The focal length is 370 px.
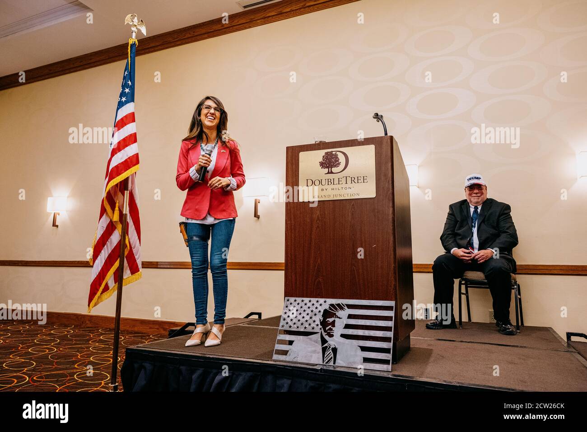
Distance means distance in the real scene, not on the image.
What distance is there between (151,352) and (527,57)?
4031 mm

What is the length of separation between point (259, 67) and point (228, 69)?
44cm

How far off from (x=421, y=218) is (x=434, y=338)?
1.59 metres

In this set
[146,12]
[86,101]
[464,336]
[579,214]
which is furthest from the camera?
[86,101]

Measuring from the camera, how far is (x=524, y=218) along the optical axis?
342cm

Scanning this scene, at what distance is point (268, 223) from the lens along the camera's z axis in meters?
4.32

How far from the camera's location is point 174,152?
16.2 ft

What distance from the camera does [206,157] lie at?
2.09 meters

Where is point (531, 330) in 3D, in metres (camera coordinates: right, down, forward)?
(1.81, 0.87, 2.85)

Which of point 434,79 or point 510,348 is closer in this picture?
point 510,348

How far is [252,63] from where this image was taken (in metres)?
4.69

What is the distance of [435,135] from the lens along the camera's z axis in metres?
3.78

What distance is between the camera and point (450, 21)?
12.6ft

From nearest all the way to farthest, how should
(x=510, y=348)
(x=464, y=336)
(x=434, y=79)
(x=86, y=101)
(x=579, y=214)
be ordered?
(x=510, y=348) → (x=464, y=336) → (x=579, y=214) → (x=434, y=79) → (x=86, y=101)

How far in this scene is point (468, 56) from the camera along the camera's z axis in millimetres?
3746

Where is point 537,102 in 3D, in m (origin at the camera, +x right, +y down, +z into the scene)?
(2.27, -1.05, 3.48)

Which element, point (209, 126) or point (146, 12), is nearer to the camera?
point (209, 126)

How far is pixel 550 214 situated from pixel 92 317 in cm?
547

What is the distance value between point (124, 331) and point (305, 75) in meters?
3.86

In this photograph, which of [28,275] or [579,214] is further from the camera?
[28,275]

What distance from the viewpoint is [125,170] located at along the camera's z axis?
8.07 ft

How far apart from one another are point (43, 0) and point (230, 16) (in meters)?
2.38

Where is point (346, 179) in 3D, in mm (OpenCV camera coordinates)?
(234, -163, 1654)
